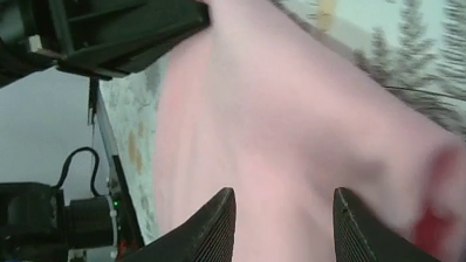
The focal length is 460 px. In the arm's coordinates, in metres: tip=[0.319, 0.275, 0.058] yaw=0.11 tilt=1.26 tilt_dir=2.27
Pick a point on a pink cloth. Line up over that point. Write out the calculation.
Pink cloth: at (269, 116)
Spot straight below the gripper: (368, 194)
Error right in the picture ≈ -0.044 m
Error up in the picture ≈ 0.031 m
Picture right, in the arm's axes = (cos(yaw), sin(yaw)) = (cos(0.11), sin(0.11)) = (0.994, 0.110)
Picture up, in the arm's axes = (-sin(yaw), cos(yaw)) = (-0.110, 0.994)
Move = error right * picture right + error up * picture up = -0.044 * (0.994, 0.110) + 0.031 * (-0.110, 0.994) = (-0.047, 0.026) m
New position = tip + move = (0.319, 0.275) + (-0.047, 0.026) = (0.272, 0.301) m
Distance to move = sqrt((-0.047)^2 + 0.026^2) = 0.054 m
Lined up already (within 0.02 m)? 0.054 >= 0.02, so no
